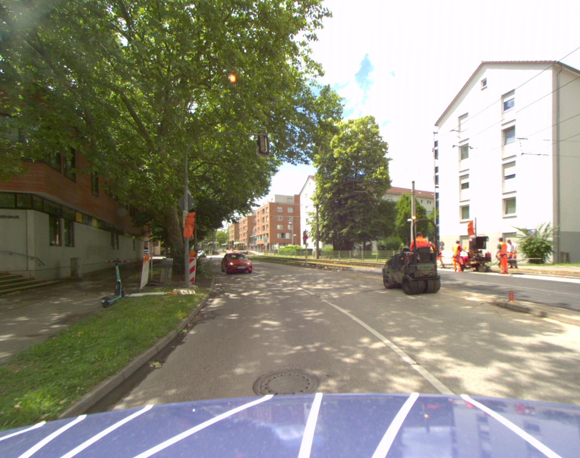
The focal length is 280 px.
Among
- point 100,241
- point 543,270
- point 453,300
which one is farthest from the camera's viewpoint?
point 100,241

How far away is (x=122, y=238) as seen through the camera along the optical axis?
106 ft

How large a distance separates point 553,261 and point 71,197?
29.9m

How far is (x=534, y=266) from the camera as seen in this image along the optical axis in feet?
53.4

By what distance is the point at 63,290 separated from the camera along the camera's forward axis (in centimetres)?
1257

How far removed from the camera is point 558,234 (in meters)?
17.7

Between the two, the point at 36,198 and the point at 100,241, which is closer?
the point at 36,198

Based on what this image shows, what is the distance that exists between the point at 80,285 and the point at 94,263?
9.01 metres

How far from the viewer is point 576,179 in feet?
61.4

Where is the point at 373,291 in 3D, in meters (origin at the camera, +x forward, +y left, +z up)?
(10.51, -3.30, -2.41)

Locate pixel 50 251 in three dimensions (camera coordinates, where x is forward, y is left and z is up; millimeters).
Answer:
(15213, 11519, -1176)

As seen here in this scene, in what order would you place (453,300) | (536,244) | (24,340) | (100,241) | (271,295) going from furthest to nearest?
(100,241), (536,244), (271,295), (453,300), (24,340)

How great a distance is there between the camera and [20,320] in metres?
7.23

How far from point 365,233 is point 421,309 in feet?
91.0

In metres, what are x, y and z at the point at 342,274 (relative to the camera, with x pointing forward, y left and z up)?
(17.36, -3.43, -2.91)

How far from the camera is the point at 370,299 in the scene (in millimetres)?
8881

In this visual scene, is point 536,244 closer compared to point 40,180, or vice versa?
point 40,180

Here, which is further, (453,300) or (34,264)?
(34,264)

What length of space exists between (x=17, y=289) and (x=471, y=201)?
96.5ft

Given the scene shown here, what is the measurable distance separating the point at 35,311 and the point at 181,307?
11.9 ft

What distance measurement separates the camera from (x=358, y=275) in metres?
16.6

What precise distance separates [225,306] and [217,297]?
1.89 m

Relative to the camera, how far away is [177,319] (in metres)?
6.64
